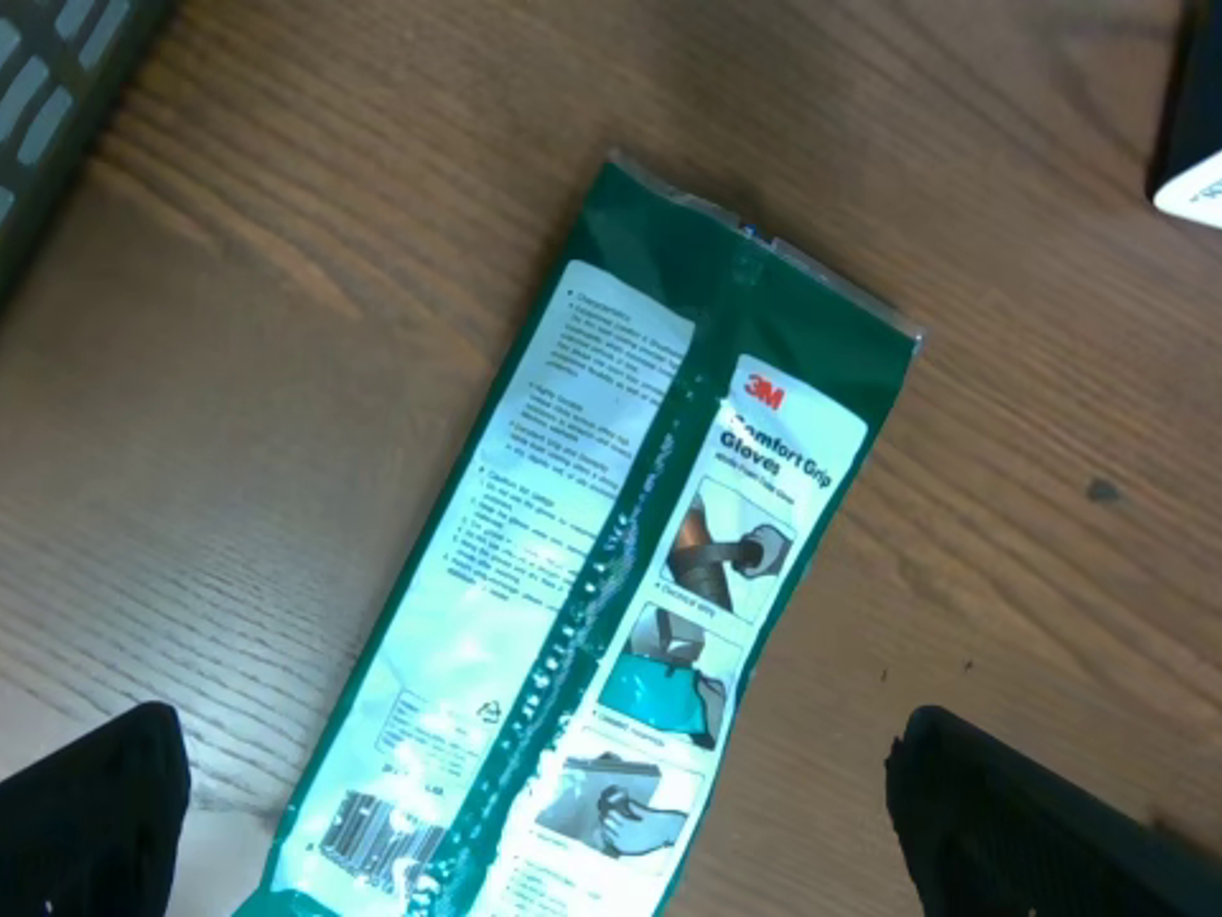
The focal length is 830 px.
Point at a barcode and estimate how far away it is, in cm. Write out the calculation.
Pixel: (383, 841)
Edges: (335, 821), (423, 866)
Span in pixels = √((423 − 335)² + (866 − 821)²) = 99 px
Real span ≈ 3.4 cm
Depth = focal length × real span ÷ span in pixels = 830 × 3.4 ÷ 99 = 28.5 cm
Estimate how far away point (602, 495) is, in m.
0.282
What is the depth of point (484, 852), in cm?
28.2
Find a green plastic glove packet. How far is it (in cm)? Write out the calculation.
Pixel: (502, 798)
Edges: (423, 533), (744, 688)
Span in pixels = √((744 − 423)² + (688 − 533)²) = 356 px
Real span ≈ 12.8 cm
Depth = focal length × real span ÷ span in pixels = 830 × 12.8 ÷ 356 = 29.8 cm
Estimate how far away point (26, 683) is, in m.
0.304
